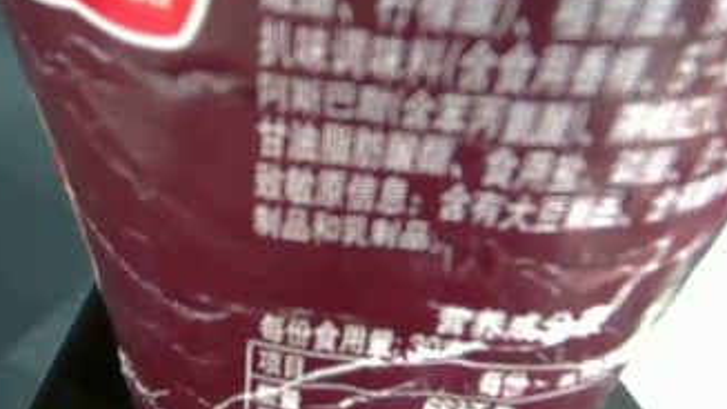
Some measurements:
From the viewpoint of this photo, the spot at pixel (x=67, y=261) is 27.7 centimeters away.
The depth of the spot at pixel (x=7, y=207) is 28.7 centimeters.
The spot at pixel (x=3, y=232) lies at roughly 27.7 centimeters from the camera.
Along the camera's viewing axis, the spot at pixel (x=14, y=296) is 25.9 centimeters out.
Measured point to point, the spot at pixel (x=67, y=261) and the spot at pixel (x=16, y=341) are 4.1 centimeters apart.
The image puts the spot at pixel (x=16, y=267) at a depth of 26.7 centimeters.
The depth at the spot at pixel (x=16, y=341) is 24.6 centimeters.
